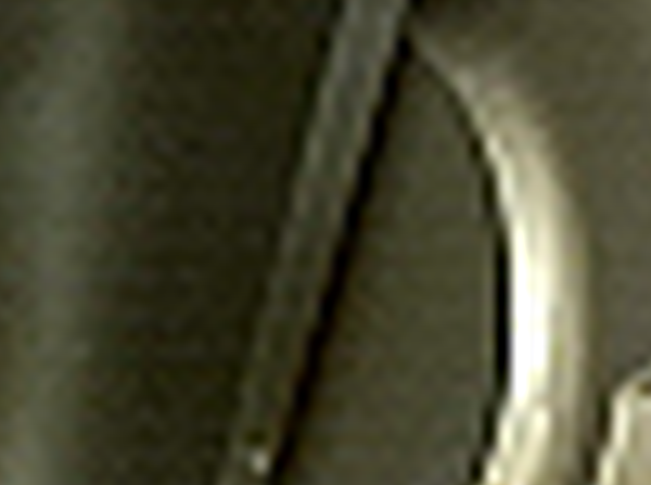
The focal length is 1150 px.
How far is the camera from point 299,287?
19.9cm

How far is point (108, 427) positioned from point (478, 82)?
97 mm

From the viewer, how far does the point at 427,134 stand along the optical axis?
18.9cm

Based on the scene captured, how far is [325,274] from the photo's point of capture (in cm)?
19.9

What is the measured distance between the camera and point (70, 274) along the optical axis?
215 mm

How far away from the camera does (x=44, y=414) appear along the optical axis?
220mm

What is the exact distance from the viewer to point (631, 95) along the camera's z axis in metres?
0.164

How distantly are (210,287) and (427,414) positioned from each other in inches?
1.83

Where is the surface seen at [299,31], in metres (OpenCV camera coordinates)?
(-0.004, -0.033, 0.190)

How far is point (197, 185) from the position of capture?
0.204 meters

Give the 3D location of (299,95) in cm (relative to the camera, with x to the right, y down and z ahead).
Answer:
(-0.4, -2.3, 19.1)

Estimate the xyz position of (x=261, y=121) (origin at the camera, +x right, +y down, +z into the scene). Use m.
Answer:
(-0.011, -0.020, 0.196)

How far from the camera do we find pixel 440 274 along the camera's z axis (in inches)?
7.29

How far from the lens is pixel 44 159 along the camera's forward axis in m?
0.209

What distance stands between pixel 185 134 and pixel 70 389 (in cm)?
5.5

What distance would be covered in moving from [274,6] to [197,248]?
0.044 m

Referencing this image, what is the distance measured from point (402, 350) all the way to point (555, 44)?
0.178 feet

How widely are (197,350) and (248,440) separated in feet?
0.062
